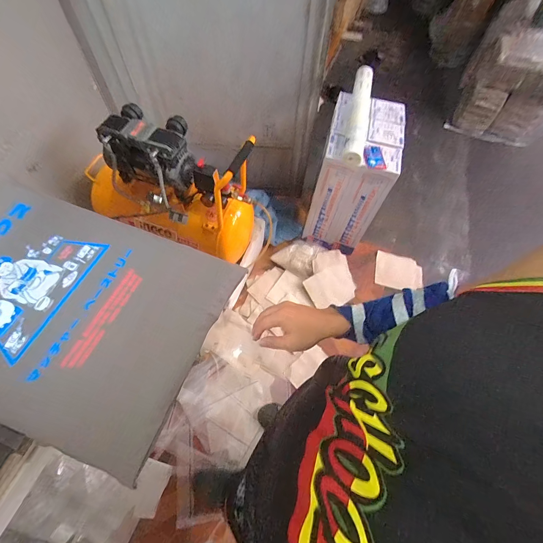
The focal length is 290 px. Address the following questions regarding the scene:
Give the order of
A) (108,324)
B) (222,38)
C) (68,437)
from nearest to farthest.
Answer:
(68,437), (108,324), (222,38)

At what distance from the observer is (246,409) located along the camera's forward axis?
50.87 inches

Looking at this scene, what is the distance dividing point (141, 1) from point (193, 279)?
1.111m

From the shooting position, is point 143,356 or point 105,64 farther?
point 105,64

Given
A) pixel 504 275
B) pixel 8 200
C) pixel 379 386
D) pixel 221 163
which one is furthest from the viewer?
pixel 504 275

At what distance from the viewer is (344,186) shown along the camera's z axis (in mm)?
1283

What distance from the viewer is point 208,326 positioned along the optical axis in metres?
0.553

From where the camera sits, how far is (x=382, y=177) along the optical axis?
47.06 inches

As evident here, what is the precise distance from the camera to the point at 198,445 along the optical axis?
1207 mm

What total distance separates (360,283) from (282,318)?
1.307 metres

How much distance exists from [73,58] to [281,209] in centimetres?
109.9

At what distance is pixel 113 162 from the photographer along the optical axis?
3.321ft

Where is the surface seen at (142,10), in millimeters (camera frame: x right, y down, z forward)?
(-467, -947, 1035)

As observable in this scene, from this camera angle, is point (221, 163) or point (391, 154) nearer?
point (391, 154)

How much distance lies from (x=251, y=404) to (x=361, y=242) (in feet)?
3.599

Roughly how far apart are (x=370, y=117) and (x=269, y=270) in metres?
0.899

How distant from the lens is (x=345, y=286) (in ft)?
5.304

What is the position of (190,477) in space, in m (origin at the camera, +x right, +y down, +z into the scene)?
(-0.326, 0.830, 1.148)

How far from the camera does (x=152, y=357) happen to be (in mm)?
517

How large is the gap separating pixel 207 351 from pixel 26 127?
1.124m

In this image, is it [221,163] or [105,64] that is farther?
[221,163]

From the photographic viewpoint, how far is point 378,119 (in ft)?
4.276

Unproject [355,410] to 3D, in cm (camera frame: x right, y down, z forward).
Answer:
(7.8, 12.9, 26.5)
